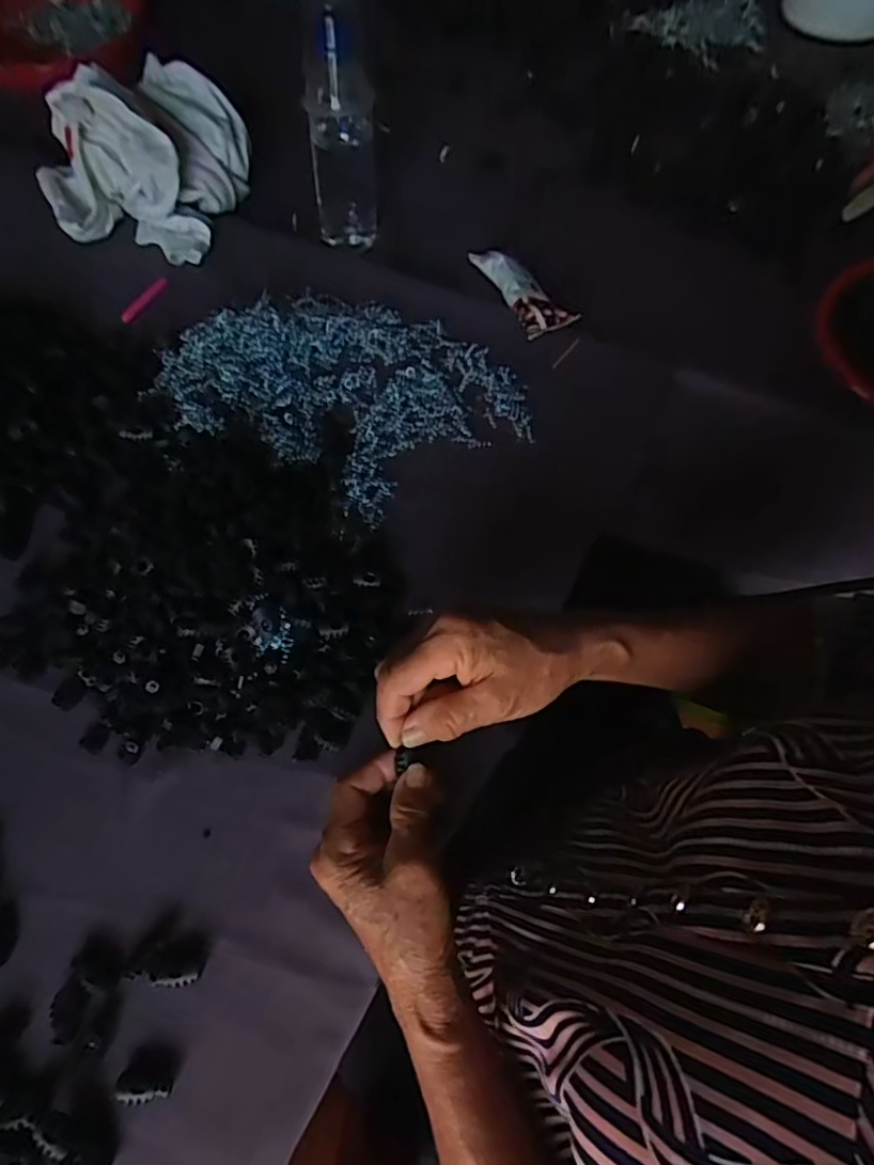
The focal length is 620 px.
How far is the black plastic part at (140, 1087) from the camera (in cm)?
33.0
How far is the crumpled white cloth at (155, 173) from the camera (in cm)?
61.1
